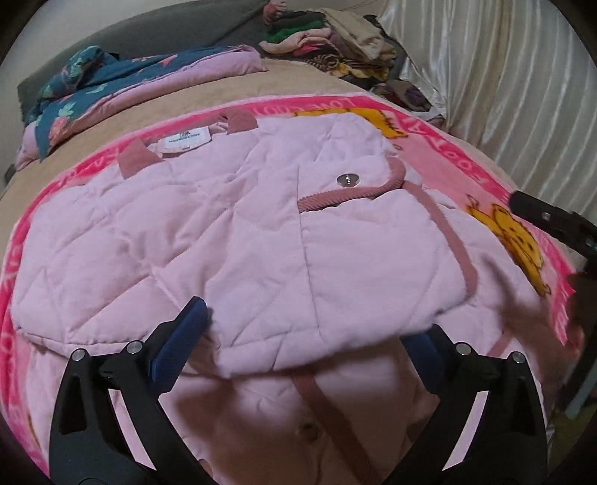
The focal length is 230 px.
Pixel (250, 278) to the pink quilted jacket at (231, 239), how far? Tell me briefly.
They're about 0.03 m apart.
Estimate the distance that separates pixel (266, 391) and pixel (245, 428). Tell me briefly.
Approximately 0.03 m.
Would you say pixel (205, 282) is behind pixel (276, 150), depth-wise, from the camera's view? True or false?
False.
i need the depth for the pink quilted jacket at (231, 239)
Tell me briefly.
Roughly 0.14 m from the viewpoint.
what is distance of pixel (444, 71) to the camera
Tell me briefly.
Roughly 1.02 m.
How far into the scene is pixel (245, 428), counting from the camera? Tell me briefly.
Depth: 0.10 m.
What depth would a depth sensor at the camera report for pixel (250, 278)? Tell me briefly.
The camera is 0.12 m from pixel (250, 278).
